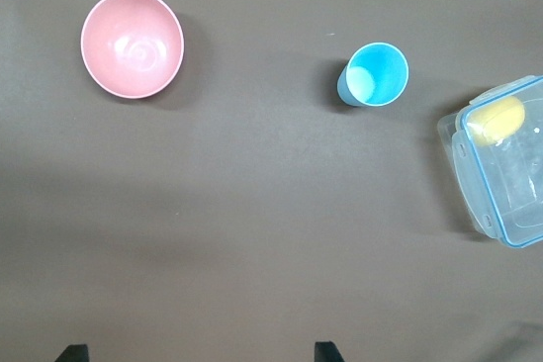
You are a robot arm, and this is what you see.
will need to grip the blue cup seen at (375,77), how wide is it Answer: 82 millimeters.
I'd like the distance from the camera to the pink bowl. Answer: 538 millimeters.
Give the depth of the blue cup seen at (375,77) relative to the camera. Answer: 540 millimeters.
